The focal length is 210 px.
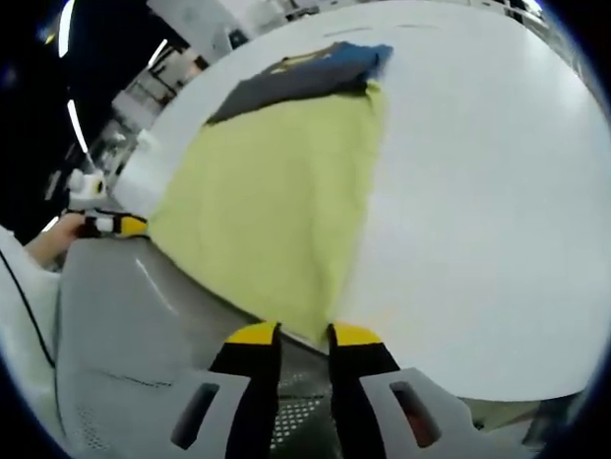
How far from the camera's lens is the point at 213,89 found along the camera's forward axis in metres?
0.529

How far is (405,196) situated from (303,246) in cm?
7.8

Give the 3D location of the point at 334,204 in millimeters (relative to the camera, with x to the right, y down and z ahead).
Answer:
(20, -18, 145)

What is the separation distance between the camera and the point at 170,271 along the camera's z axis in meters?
0.243

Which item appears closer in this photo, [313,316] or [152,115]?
[313,316]

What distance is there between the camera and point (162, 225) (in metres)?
0.276

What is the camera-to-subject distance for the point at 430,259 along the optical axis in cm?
10.6

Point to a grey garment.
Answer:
(119,310)

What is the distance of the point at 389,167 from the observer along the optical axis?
0.463ft

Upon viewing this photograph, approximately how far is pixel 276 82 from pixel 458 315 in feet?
1.257

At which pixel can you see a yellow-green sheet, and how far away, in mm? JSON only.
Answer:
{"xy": [277, 202], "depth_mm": 173}

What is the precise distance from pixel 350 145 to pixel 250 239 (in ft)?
0.378

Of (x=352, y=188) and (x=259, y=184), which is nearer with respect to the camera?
(x=352, y=188)

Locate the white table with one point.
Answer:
(485, 191)

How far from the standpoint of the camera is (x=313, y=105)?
8.28 inches

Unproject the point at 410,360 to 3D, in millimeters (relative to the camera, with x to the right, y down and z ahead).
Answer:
(58, 72, 88)

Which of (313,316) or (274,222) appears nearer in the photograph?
(313,316)

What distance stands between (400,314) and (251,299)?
10.5 cm

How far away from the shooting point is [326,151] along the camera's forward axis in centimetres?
17.1

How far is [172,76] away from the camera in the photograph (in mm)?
4770
